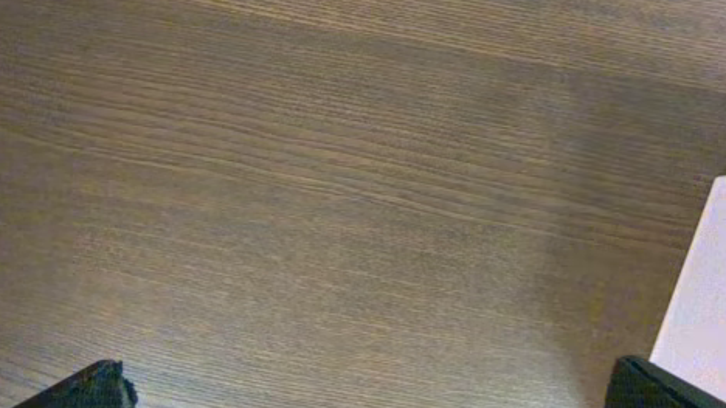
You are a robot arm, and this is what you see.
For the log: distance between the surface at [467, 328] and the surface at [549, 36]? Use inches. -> 7.4 in
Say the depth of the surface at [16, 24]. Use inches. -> 13.2 in
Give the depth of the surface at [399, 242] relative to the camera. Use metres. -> 0.314 m
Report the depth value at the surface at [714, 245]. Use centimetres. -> 28.1 cm
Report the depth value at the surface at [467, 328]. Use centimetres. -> 30.9 cm
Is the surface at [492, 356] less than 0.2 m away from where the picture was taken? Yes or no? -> no
